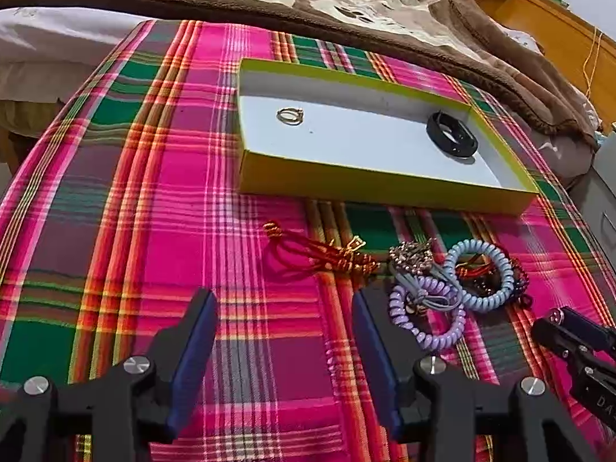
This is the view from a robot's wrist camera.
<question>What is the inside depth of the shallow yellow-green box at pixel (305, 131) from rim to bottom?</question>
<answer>3.1cm</answer>
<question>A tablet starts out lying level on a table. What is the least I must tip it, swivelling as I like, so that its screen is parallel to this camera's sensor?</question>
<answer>43 deg</answer>
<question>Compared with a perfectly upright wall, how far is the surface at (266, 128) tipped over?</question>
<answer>89 deg</answer>
